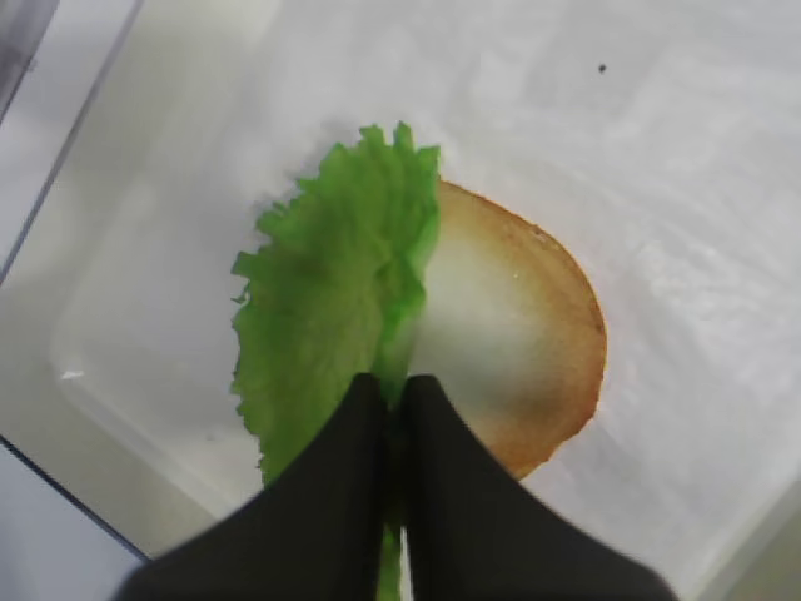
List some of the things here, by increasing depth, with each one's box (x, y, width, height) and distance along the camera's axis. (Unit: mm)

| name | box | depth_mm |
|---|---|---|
| bread bun | [412, 183, 194, 294] | 172 |
| white tray | [0, 0, 801, 598] | 176 |
| white parchment paper | [217, 0, 584, 596] | 176 |

